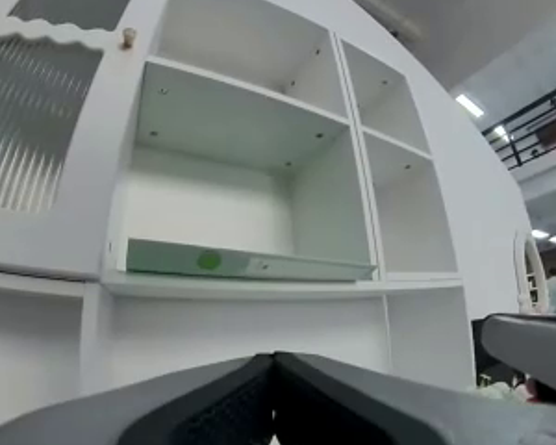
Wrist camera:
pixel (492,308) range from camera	1.13 m
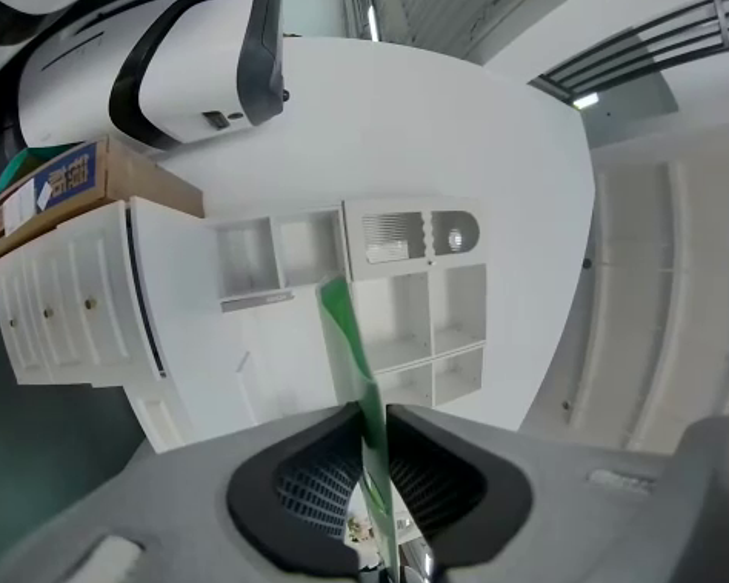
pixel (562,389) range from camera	3.29 m
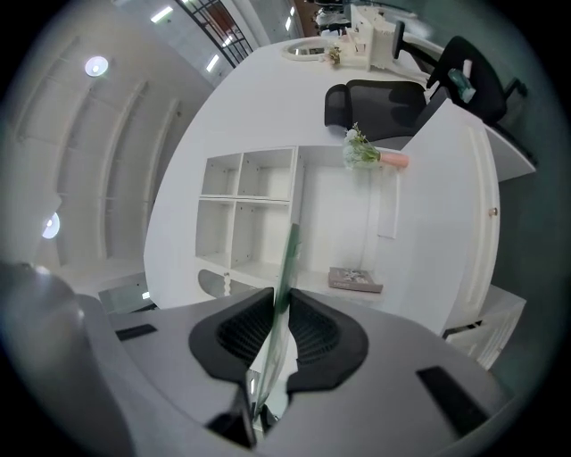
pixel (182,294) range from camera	1.27 m
